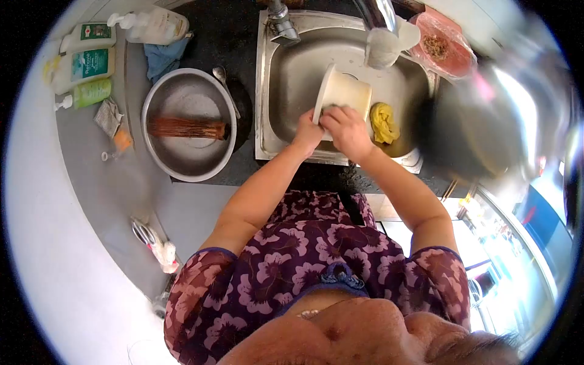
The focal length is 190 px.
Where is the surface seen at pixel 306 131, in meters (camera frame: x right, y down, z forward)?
(0.026, -0.116, 0.380)

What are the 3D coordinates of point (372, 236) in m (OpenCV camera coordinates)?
(0.116, 0.074, 0.253)

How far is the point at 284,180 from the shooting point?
1.291 ft

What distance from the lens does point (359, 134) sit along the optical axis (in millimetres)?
345

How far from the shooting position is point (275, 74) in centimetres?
51.3

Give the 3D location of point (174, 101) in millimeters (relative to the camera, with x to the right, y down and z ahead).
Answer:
(-357, -253, 437)

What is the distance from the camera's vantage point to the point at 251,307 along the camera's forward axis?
171 mm

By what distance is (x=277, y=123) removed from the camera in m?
0.57

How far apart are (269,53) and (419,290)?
530 millimetres

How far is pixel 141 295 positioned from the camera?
0.43m

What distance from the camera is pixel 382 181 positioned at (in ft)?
1.10

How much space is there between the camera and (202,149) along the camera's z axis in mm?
474

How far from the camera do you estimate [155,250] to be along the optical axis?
526 millimetres

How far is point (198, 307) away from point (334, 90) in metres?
0.45
